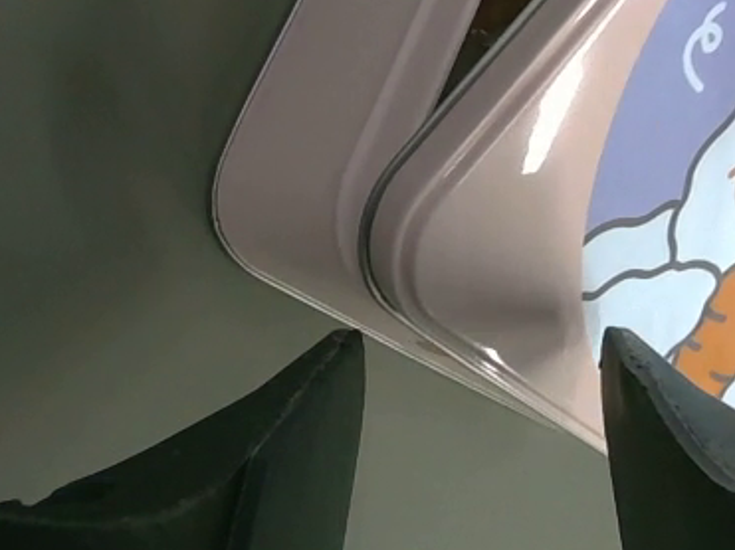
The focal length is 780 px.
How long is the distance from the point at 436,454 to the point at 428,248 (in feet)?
0.417

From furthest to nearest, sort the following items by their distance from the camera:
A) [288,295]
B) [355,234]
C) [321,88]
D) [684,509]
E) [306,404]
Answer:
[288,295] > [321,88] > [355,234] > [306,404] > [684,509]

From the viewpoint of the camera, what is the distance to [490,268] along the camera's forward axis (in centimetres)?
12.9

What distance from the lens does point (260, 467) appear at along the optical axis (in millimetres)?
86

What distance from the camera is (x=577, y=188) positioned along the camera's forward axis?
0.430ft

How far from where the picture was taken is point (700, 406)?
9.7 cm

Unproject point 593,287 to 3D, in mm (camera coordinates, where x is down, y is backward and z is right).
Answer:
(3, -143, 43)

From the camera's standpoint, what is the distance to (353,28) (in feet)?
0.499

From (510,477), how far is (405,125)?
16.5 centimetres

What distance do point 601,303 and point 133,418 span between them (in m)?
0.100

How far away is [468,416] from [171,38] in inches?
5.53

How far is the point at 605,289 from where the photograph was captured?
0.145 meters

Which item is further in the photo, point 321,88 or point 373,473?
point 373,473

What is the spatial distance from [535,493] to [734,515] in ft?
0.705

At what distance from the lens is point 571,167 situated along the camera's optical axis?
5.05 inches

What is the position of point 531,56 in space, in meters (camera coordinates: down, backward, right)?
(-0.035, -0.120, 0.026)

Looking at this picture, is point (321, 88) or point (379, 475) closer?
point (321, 88)

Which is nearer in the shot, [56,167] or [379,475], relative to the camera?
[56,167]

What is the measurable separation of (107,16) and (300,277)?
63 millimetres

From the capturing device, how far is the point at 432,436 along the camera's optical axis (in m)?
0.232

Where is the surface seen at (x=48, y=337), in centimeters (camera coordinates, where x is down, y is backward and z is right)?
(1.2, -15.7, -6.0)

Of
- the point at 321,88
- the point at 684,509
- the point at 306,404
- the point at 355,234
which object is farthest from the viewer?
the point at 321,88

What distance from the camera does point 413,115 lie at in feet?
0.432
